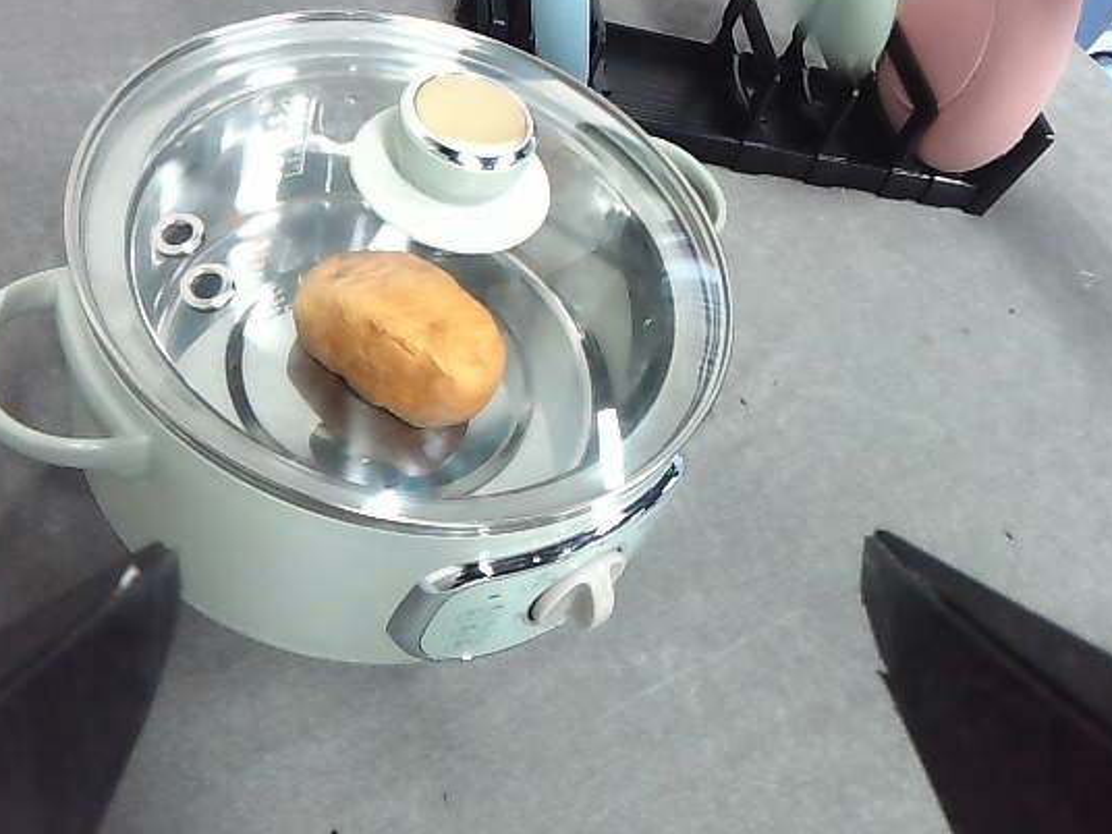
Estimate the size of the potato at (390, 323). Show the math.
True size: about 8.9 cm
Edges: (320, 264), (485, 402)
Size in pixels = sqrt((485 - 320)^2 + (402 - 264)^2) = 215 px
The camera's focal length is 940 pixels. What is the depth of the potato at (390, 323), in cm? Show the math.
Depth = focal length * true size / size in pixels = 940 * 8.9 / 215 = 38.9 cm
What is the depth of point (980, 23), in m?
0.59
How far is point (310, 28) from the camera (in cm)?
38.9
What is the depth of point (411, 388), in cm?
37.3
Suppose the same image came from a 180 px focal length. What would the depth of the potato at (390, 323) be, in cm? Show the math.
Depth = focal length * true size / size in pixels = 180 * 8.9 / 215 = 7.5 cm
